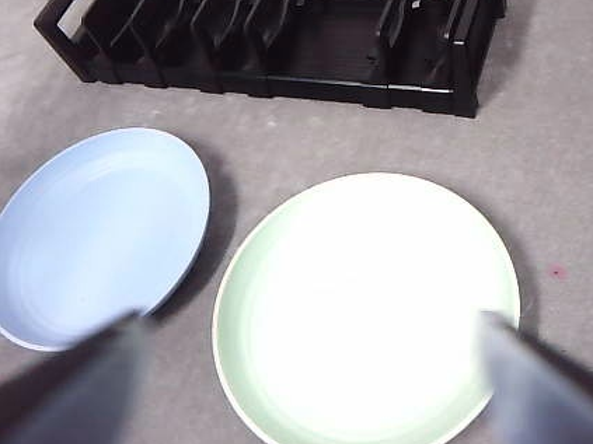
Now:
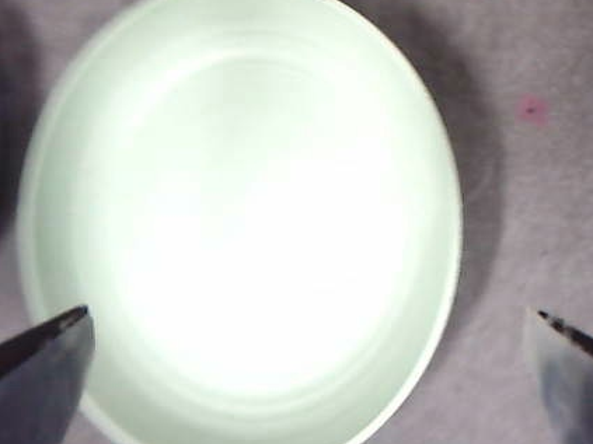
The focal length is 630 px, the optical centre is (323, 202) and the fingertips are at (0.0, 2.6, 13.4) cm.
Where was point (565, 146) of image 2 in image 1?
[576, 293]
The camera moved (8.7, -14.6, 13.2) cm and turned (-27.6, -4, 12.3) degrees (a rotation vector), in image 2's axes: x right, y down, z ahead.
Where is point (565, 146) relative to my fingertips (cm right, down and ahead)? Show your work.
Same point in image 1: (576, 293)
Lens distortion: small
Without the rotation = (576, 293) rotated by (27.6, 4, -12.3) degrees = (630, -89)
Shift in y = -89 − 146 = -235 px
Pixels from centre = -89 − 202 = -291 px
Depth = (focal length × move down − pixels from centre × move ahead) / shift = (630 × (-14.6) − (-291) × 13.2) / (-235) = (-9198 − (-3841.2)) / (-235) = -5356.8 / (-235) = 22.8 cm
Right of the camera = (x − centre x) × depth / focal length = (565 − 323) × 22.8 / 630 = 8.8 cm
Down from the camera = (y − centre y) × depth / focal length = (146 − 202) × 22.8 / 630 = -2.0 cm
From the fingertips = (right, down, depth) − fingertips = (8.8, -2.0, 22.8) − (0.0, 2.6, 13.4) = (8.8, -4.6, 9.4) cm
Would closing now pinch that exact spot? no
